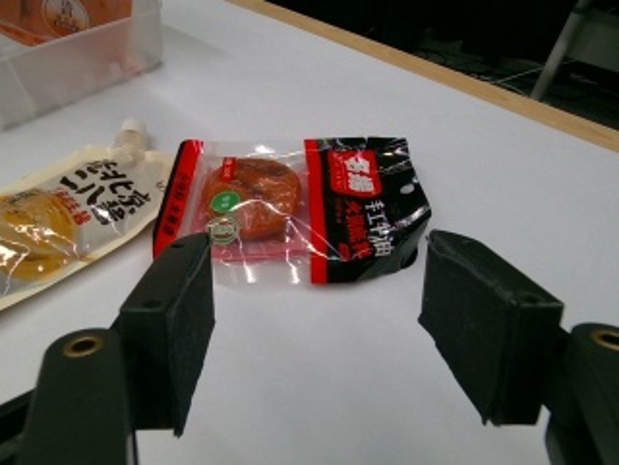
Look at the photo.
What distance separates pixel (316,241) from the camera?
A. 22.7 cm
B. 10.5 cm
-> A. 22.7 cm
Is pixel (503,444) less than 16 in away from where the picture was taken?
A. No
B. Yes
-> B. Yes
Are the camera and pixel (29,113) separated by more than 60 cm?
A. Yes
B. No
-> B. No
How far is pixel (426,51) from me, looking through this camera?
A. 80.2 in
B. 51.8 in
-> A. 80.2 in
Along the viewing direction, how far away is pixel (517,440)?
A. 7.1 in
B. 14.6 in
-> A. 7.1 in
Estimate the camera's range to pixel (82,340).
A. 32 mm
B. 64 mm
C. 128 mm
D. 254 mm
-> B. 64 mm
